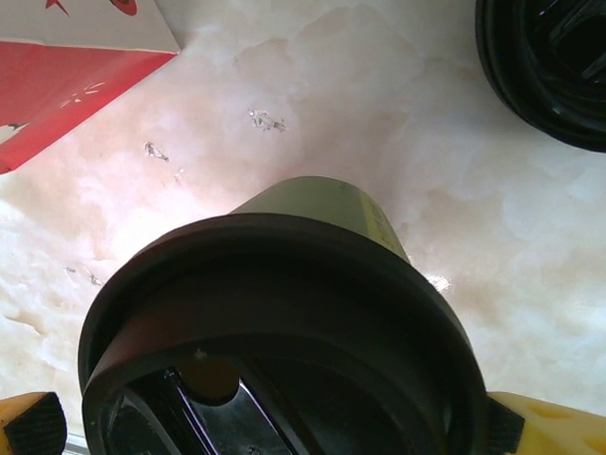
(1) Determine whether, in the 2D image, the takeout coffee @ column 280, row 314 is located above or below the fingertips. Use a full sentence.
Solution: In the 2D image, the takeout coffee @ column 280, row 314 is above the fingertips.
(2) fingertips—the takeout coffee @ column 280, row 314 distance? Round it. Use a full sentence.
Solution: The separation between the fingertips and the takeout coffee @ column 280, row 314 measures 4cm.
